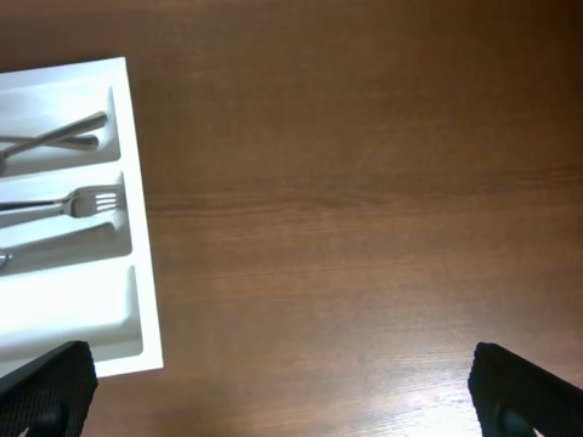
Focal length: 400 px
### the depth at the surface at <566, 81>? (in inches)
Its depth is about 20.7 inches.

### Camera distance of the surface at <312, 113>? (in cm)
Approximately 48.9 centimetres.

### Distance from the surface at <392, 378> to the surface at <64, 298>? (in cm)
That's roughly 38.5 centimetres.

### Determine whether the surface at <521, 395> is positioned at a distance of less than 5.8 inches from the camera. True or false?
true

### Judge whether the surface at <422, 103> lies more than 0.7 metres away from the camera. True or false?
false

